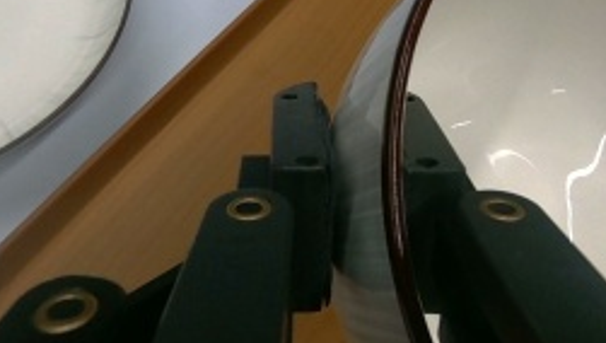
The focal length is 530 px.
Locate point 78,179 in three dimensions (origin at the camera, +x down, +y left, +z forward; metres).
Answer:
(0.003, 0.082, 0.192)

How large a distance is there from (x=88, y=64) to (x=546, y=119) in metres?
0.160

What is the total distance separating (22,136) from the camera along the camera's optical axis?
0.179 metres

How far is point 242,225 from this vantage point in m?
0.073

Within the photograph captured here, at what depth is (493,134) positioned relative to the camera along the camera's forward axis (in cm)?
16.0

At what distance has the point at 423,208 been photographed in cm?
8.1

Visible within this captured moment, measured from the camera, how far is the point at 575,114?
152 mm

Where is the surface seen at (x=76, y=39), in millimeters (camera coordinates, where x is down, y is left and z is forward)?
(-54, 93, 213)

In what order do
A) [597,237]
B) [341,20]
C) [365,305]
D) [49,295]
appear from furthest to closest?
[341,20] > [597,237] > [365,305] > [49,295]

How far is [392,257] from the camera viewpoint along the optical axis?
0.076 metres

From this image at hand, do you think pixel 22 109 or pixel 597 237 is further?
pixel 22 109

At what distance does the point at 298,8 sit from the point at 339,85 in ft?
0.145

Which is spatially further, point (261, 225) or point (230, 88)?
point (230, 88)

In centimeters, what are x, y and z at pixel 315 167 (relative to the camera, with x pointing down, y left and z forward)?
(-0.1, -0.2, 8.6)

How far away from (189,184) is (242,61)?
6.1 centimetres

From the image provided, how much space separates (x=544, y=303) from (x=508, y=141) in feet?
0.369

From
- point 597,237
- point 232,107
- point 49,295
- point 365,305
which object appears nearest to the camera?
point 49,295

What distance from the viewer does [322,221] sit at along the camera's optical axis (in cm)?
8.5

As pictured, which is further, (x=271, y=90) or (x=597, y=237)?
(x=271, y=90)

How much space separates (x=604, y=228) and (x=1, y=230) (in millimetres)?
208

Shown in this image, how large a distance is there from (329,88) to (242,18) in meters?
0.049

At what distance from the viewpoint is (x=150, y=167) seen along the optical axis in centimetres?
20.8

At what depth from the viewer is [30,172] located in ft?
0.663
